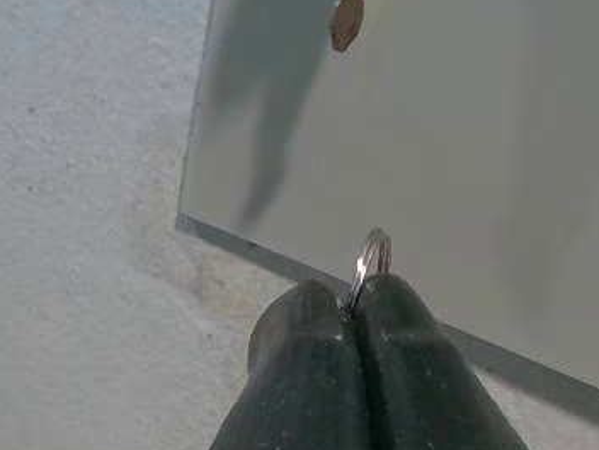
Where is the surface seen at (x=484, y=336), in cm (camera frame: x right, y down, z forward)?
(4.2, 2.6, 15.9)

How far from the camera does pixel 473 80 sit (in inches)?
5.73

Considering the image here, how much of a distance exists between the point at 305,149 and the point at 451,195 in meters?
0.038

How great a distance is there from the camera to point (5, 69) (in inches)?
8.58

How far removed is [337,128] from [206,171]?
0.042 metres

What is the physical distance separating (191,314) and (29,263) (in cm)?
7.0

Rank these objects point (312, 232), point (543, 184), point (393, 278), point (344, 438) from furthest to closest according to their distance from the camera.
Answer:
point (312, 232) > point (543, 184) > point (393, 278) > point (344, 438)

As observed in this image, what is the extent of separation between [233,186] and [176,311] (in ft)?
0.156

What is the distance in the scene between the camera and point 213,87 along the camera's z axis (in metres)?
0.180

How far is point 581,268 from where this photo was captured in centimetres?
14.3

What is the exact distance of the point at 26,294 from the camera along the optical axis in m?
0.242

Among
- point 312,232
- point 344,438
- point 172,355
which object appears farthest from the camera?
point 172,355

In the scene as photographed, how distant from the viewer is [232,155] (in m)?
0.182

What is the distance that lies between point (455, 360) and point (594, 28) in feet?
0.283

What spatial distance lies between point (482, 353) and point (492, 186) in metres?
0.040

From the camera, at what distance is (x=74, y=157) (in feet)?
0.699

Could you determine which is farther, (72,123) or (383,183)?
(72,123)

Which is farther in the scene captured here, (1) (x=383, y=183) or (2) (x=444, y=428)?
(1) (x=383, y=183)

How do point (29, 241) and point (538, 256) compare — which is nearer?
point (538, 256)

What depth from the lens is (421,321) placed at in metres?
0.081

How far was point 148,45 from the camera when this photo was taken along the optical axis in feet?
0.616

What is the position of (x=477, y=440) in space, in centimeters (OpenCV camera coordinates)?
(1.7, 2.0, 6.4)

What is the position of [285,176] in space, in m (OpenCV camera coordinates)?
(-0.004, -0.012, 0.175)
